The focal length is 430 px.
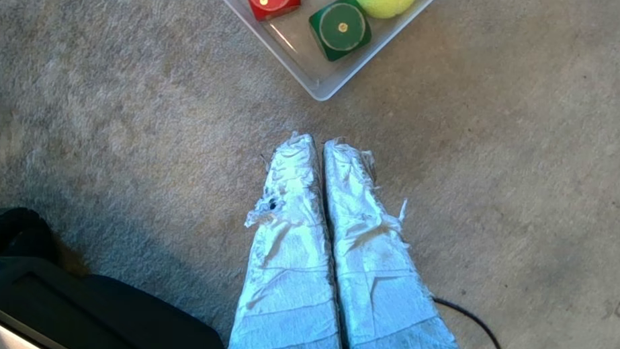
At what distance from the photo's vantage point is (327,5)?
466 millimetres

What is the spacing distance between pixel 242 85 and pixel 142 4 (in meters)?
0.138

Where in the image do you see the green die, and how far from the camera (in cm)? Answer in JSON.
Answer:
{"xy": [340, 28], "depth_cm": 42.5}

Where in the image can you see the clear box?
[321, 86]

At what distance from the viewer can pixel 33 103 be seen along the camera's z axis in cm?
47.9

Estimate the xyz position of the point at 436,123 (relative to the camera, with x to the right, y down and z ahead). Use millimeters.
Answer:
(143, -58, 505)

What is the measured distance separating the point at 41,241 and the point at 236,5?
354 millimetres

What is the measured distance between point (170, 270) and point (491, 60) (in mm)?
450

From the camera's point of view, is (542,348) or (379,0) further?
(542,348)

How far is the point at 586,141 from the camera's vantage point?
0.518 m

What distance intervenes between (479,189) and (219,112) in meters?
0.319

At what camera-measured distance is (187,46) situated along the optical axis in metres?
0.472

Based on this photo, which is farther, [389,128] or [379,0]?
[389,128]

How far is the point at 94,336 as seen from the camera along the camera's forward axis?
0.321 metres

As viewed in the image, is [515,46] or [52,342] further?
[515,46]

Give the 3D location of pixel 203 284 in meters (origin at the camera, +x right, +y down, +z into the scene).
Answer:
(-0.136, 0.139, 0.538)

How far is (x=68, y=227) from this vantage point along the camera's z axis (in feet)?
1.687

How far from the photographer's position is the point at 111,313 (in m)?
0.357

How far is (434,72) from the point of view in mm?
492
